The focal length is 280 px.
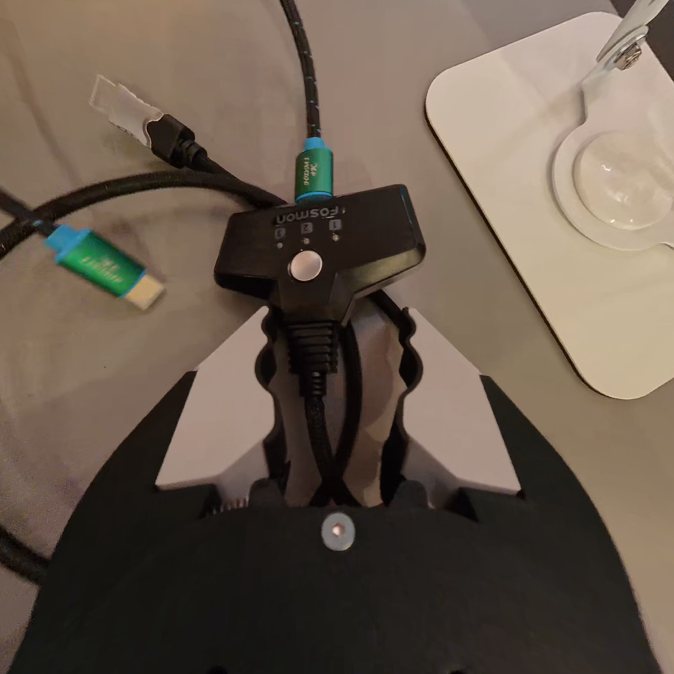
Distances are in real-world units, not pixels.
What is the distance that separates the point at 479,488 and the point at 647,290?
19.8 centimetres

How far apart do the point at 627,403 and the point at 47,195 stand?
13.42 inches

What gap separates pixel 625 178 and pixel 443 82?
0.406 ft

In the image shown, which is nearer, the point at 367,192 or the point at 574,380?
the point at 367,192

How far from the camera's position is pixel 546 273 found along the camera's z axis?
0.165 m

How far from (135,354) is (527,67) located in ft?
0.963

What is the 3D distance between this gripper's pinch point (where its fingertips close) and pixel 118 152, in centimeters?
15.1

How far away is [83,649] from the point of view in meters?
0.038

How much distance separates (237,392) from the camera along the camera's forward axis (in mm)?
83

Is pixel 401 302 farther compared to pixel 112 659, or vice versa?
pixel 401 302

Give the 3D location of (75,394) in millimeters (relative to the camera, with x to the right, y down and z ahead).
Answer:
(-129, 28, 140)

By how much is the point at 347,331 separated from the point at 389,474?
0.077 metres

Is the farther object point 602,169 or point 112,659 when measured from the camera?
point 602,169

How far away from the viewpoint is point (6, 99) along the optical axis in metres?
0.156

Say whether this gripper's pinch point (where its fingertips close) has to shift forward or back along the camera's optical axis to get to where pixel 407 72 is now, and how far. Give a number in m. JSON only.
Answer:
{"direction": "forward", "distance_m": 0.027}

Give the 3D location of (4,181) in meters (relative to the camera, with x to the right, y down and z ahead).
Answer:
(-0.176, -0.082, 0.150)

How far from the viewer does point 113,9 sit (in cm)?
16.8

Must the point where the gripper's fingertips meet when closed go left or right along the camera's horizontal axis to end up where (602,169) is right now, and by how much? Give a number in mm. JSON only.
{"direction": "right", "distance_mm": 157}

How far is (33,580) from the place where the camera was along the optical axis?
0.389 feet

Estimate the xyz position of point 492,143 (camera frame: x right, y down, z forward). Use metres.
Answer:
(0.095, -0.119, 0.174)

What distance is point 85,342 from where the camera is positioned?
0.143m

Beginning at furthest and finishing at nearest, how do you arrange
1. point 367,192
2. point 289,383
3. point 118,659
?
point 289,383
point 367,192
point 118,659

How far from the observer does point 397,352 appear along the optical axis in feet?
0.512

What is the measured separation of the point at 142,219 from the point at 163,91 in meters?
0.080

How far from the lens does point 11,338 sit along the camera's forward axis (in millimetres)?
140

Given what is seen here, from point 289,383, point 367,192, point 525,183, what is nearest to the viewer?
point 367,192

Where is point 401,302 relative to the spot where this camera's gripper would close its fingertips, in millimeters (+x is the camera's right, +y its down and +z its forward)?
(36, -5, 8)
